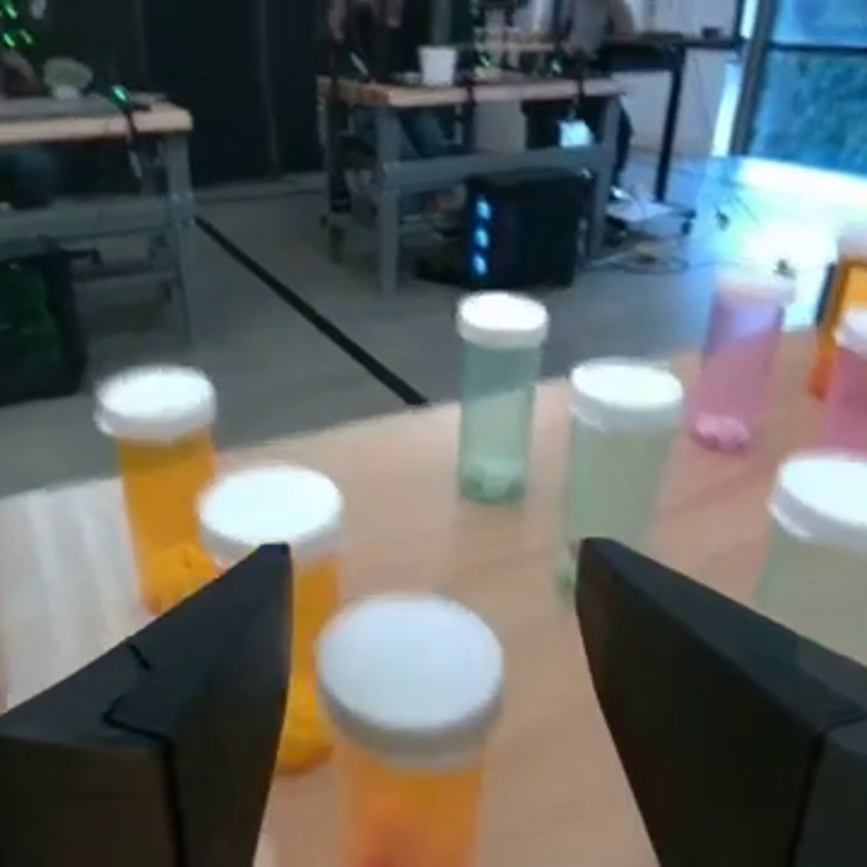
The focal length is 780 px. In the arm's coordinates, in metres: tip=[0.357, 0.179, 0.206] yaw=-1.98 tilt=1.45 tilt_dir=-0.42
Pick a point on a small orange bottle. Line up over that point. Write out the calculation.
Small orange bottle: at (410, 653)
Where the gripper would land: (429, 621)
Gap right in the image ≈ -0.002 m
Gap up in the image ≈ -0.004 m
Image right, in the arm's axes = (cos(yaw), sin(yaw)) = (cos(-1.98), sin(-1.98)) = (-0.398, -0.917)
Image up, in the arm's axes = (-sin(yaw), cos(yaw)) = (0.917, -0.398)
Move = gap right × image right + gap up × image up = -0.002 × (-0.398, -0.917) + (-0.004) × (0.917, -0.398) = (-0.003, 0.003) m
New position = tip + move = (0.357, 0.179) + (-0.003, 0.003) = (0.354, 0.182) m
Length of the move = √((-0.003)² + 0.003²) = 0.004 m
Already lined up (within 0.02 m)? 0.004 < 0.02, so yes
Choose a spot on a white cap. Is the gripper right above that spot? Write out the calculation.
White cap: at (853, 504)
Where the gripper would land: (429, 621)
Gap right in the image ≈ 0.082 m
Gap up in the image ≈ 0.034 m
Image right, in the arm's axes = (cos(yaw), sin(yaw)) = (cos(-1.98), sin(-1.98)) = (-0.398, -0.917)
Image up, in the arm's axes = (-sin(yaw), cos(yaw)) = (0.917, -0.398)
Move = gap right × image right + gap up × image up = 0.082 × (-0.398, -0.917) + 0.034 × (0.917, -0.398) = (-0.001, -0.089) m
New position = tip + move = (0.357, 0.179) + (-0.001, -0.089) = (0.356, 0.090) m
Length of the move = √((-0.001)² + (-0.089)²) = 0.089 m
Lined up (within 0.02 m)? 0.089 ≥ 0.02, so no
